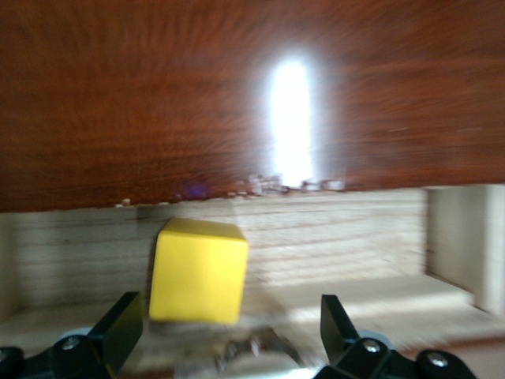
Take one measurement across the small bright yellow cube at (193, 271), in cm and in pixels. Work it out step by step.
Real span ≈ 5.5 cm
Endpoints: (154, 267), (244, 278)
Apparent span = √((244 - 154)² + (278 - 267)²) = 91 px
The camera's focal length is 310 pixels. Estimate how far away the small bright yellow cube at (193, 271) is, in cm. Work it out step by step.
Depth = focal length × real span / apparent span = 310 × 5.5 / 91 = 18.7 cm
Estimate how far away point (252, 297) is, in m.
0.220
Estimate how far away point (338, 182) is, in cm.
14.1
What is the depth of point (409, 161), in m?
0.147
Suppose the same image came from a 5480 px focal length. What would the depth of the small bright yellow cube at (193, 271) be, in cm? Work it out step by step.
Depth = focal length × real span / apparent span = 5480 × 5.5 / 91 = 331.2 cm
